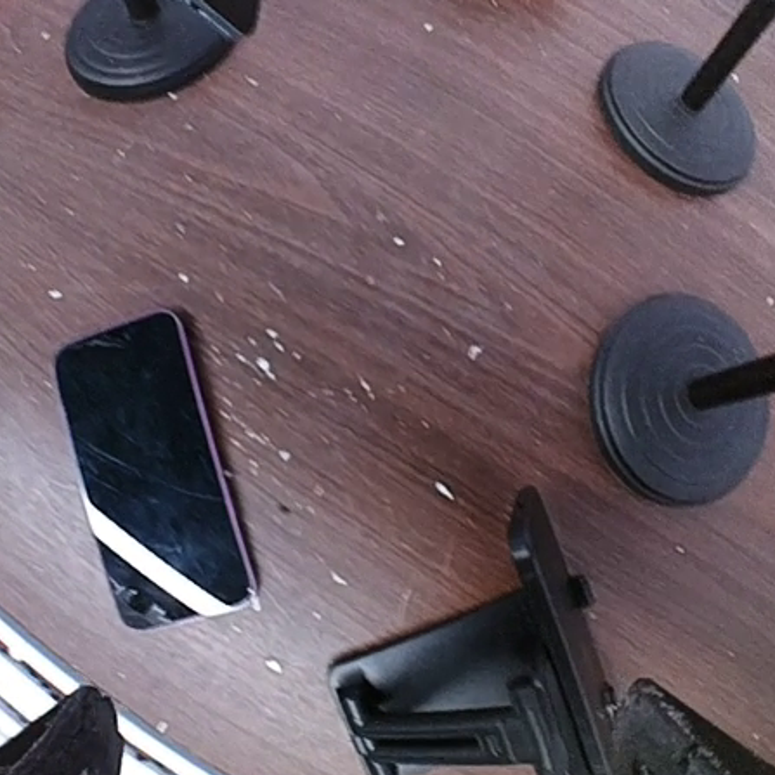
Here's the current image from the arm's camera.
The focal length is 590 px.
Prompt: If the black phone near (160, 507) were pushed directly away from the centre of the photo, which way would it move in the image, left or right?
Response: Left.

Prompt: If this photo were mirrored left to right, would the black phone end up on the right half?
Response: Yes.

